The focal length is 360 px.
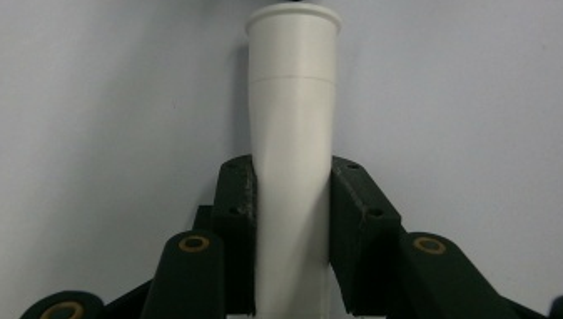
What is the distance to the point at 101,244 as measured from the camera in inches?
4.33

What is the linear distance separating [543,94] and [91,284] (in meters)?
0.158

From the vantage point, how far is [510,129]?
12.2 centimetres

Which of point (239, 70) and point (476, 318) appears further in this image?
point (239, 70)

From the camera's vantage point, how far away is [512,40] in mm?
124

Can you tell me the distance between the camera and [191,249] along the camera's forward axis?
67 mm

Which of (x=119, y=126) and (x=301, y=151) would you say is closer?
(x=301, y=151)

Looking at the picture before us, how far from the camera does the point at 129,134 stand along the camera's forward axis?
11.3cm

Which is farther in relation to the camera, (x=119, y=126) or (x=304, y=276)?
(x=119, y=126)

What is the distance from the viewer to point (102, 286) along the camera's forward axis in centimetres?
10.9

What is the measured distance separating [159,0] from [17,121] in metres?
0.060

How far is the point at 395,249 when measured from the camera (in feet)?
0.242

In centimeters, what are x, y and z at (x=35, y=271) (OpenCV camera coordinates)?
(-7.7, 3.5, 10.8)

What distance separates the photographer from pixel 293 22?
8.4 cm

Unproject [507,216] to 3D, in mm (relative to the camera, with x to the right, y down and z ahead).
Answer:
(72, 18, 121)

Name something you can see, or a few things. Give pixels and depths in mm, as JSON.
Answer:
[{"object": "white tube", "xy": [293, 144], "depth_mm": 85}]

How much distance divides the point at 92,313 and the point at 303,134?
55mm
